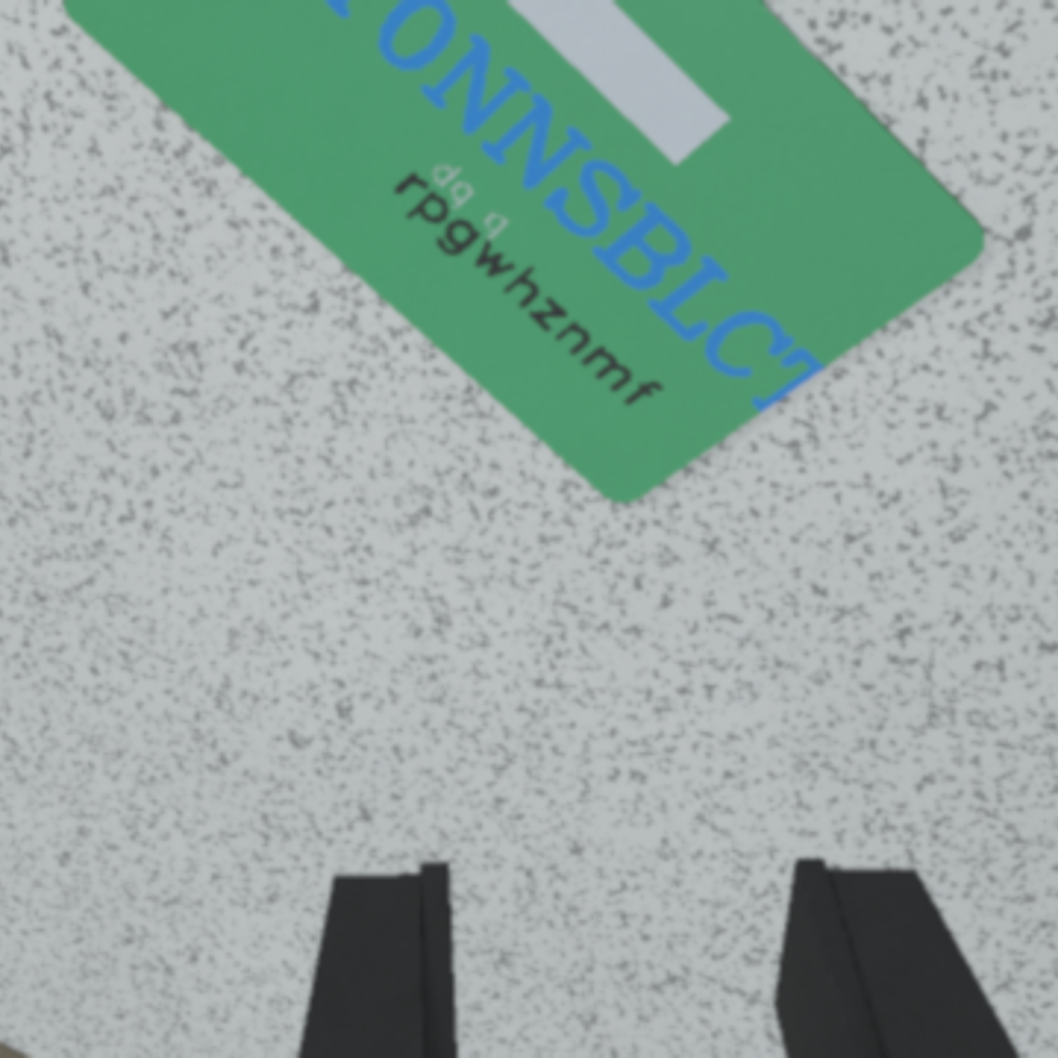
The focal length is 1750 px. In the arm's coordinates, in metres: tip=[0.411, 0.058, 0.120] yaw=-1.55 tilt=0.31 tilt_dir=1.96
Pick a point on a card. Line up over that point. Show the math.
Card: pixel (571, 195)
Spot straight below the gripper: (813, 92)
Offset right in the image ≈ -0.023 m
Offset up in the image ≈ -0.015 m
Image right, in the arm's axes = (cos(yaw), sin(yaw)) = (cos(-1.55), sin(-1.55)) = (0.021, -1.000)
Image up, in the arm's axes = (-sin(yaw), cos(yaw)) = (1.000, 0.021)
Move = offset right · image right + offset up · image up = -0.023 · (0.021, -1.000) + (-0.015) · (1.000, 0.021) = (-0.015, 0.023) m
New position = tip + move = (0.411, 0.058) + (-0.015, 0.023) = (0.396, 0.081) m
Distance to move = √((-0.015)² + 0.023²) = 0.027 m
Lined up before moving (within 0.02 m)? 0.027 ≥ 0.02, so no
